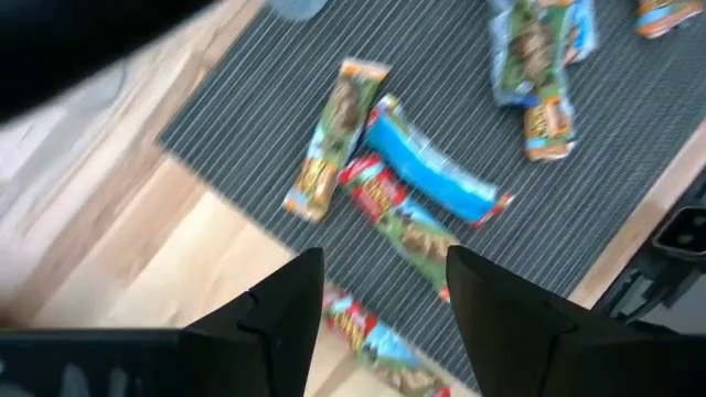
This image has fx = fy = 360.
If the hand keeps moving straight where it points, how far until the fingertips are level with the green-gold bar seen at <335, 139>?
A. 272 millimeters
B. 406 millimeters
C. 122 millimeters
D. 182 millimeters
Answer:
D.
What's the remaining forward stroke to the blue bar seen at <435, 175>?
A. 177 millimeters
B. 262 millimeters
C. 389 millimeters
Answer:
A.
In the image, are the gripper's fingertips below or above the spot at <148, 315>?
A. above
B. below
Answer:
A.
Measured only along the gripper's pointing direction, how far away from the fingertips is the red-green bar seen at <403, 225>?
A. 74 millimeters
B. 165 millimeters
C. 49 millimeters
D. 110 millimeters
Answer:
B.
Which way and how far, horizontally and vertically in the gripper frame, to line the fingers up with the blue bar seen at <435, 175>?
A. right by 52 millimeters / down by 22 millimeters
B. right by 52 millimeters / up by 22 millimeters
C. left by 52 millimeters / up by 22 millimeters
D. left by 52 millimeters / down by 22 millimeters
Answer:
A.
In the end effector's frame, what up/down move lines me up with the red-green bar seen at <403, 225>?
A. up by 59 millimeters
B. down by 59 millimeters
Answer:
B.
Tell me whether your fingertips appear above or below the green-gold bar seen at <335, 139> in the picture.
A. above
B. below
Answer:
B.
